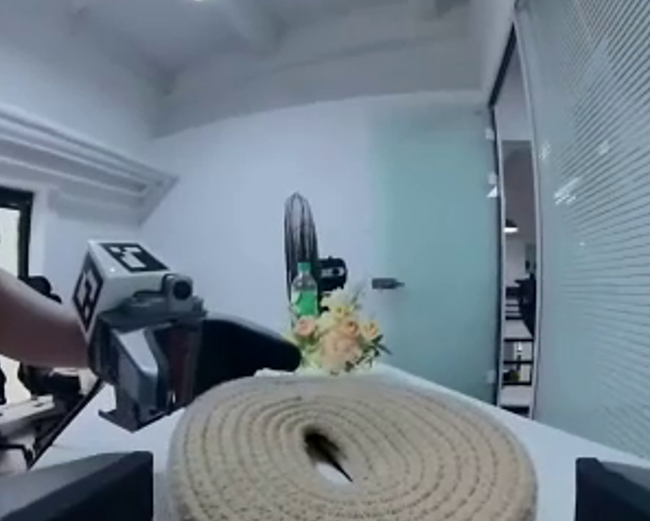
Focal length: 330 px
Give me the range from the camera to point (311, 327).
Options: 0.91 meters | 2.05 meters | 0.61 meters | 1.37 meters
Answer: 0.61 meters
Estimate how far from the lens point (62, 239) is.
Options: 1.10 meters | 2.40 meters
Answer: 2.40 meters
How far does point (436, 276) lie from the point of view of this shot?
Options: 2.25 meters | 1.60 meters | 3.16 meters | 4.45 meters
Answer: 2.25 meters
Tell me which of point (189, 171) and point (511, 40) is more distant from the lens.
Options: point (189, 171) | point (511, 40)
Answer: point (189, 171)
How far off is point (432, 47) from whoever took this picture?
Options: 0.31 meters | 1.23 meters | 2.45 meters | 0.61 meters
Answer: 2.45 meters
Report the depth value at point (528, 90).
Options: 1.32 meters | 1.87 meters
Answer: 1.32 meters
